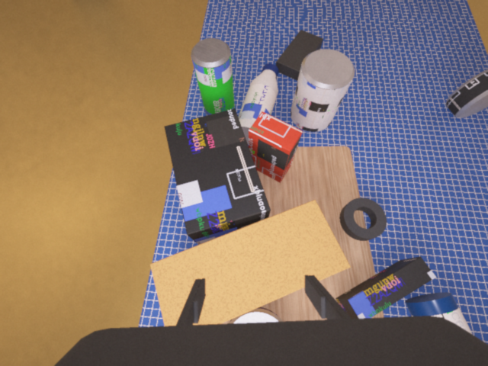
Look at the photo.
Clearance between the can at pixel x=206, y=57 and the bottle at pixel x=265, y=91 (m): 0.013
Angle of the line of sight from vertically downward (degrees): 22
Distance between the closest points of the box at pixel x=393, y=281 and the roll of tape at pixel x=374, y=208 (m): 0.041
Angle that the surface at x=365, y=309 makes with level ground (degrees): 0
